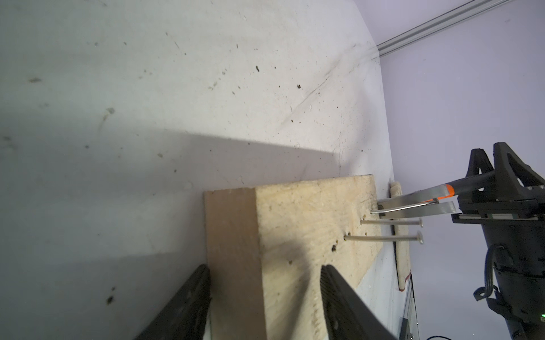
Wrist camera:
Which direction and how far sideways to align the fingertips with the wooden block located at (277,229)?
Right 0.4 cm.

